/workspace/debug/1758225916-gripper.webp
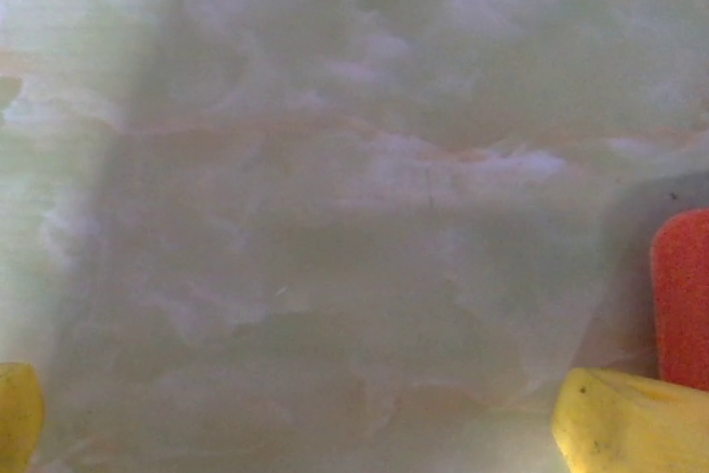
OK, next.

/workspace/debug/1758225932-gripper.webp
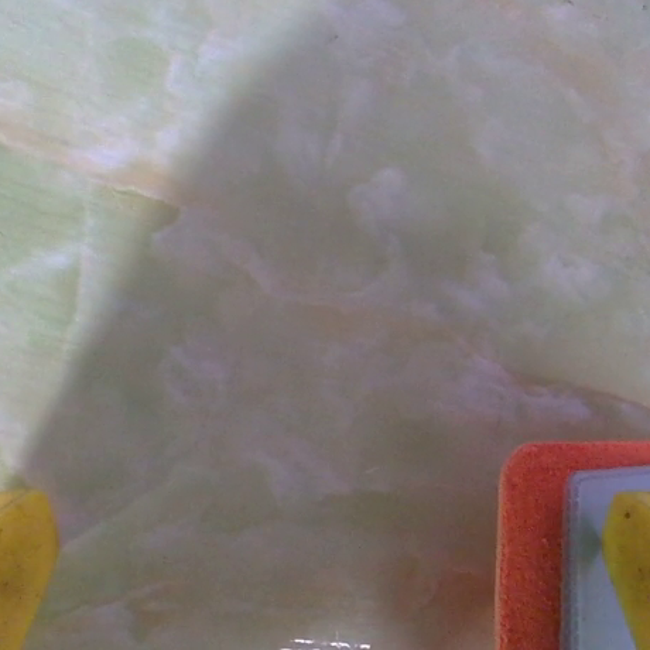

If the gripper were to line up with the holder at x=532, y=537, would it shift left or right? right
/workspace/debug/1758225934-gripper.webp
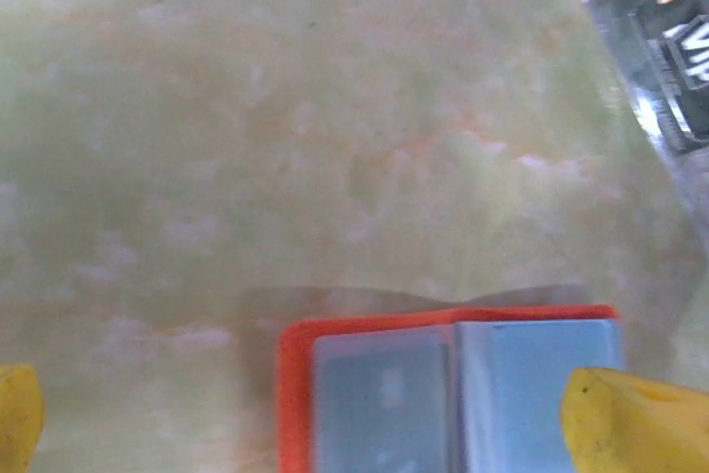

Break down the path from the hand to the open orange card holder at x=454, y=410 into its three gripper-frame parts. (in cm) right by 5.0 cm, down by 7.1 cm, forward by 4.6 cm
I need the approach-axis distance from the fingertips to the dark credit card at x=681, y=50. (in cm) 17.3 cm
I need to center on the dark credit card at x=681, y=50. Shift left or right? right
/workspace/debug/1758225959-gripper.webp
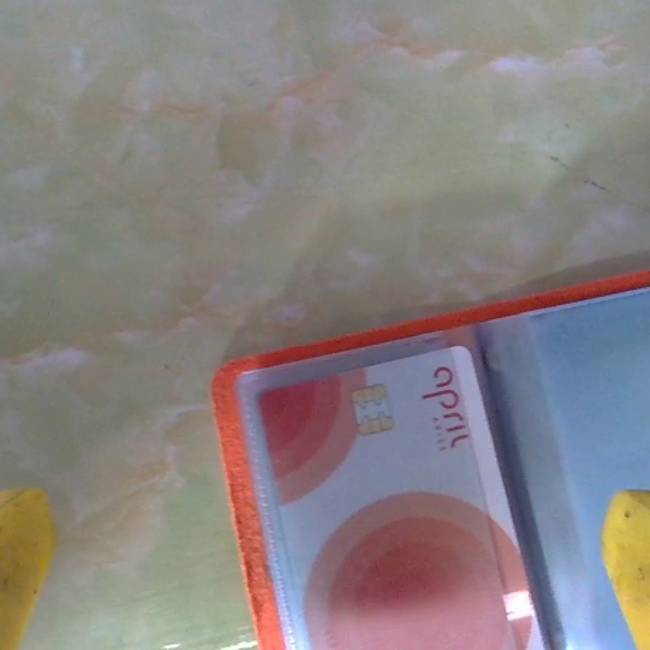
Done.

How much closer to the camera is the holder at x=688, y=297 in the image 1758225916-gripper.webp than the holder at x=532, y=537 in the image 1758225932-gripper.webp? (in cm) 3.0 cm
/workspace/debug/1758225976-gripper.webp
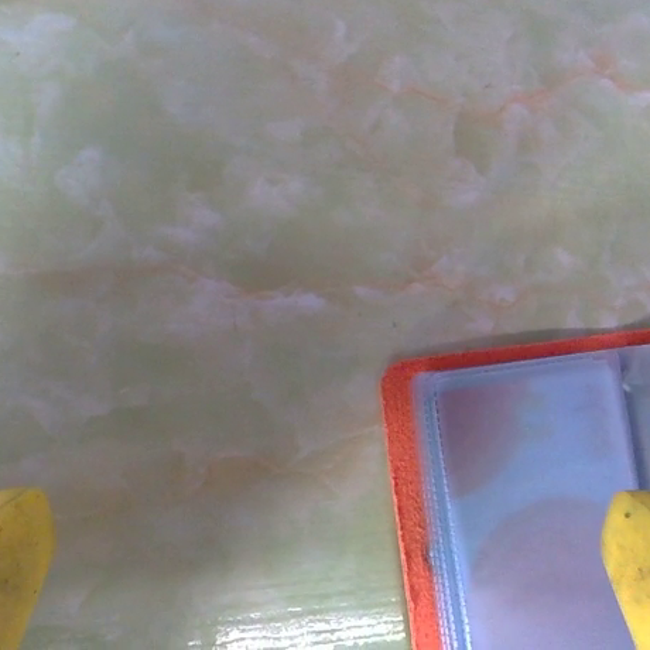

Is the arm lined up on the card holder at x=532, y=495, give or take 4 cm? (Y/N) N
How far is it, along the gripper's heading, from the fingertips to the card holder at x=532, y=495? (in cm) 3.6 cm
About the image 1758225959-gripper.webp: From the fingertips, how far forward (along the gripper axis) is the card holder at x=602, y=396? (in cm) 4.4 cm
